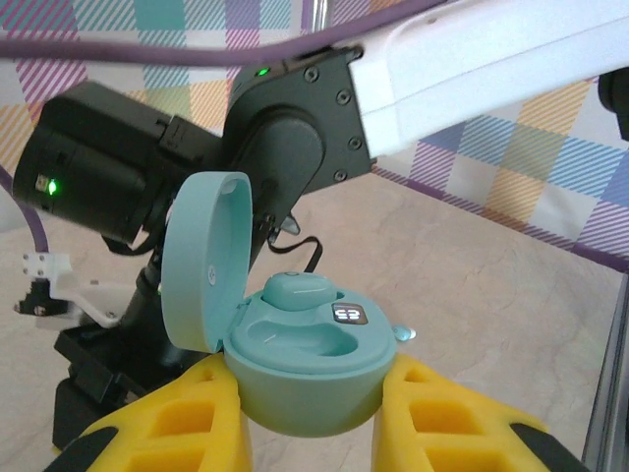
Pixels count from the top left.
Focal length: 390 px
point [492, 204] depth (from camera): 31 inches
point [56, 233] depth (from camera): 22 inches
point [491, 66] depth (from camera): 7 inches
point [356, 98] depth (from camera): 7 inches
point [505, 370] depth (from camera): 17 inches
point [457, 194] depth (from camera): 33 inches
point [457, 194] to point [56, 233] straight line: 29 inches
